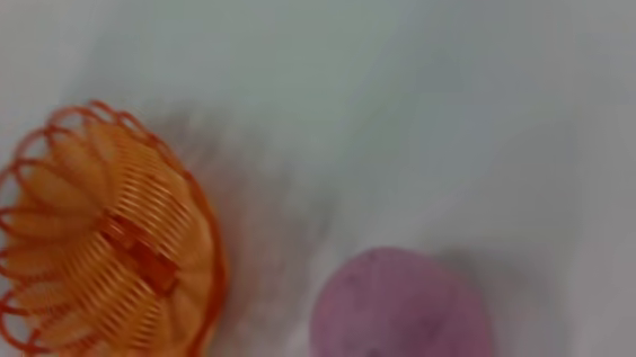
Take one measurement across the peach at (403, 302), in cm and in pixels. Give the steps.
True span ≈ 6.1 cm
Edges: (317, 302), (483, 302)
Span in the image = 483 - 317 = 166 px
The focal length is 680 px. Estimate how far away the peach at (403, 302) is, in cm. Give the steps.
Depth = focal length × true span / span in the image = 680 × 6.1 / 166 = 25.0 cm
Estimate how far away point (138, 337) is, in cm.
32.7
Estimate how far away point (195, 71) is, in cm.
40.2
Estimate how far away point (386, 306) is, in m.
0.23
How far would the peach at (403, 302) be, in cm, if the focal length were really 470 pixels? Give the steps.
Depth = focal length × true span / span in the image = 470 × 6.1 / 166 = 17.3 cm
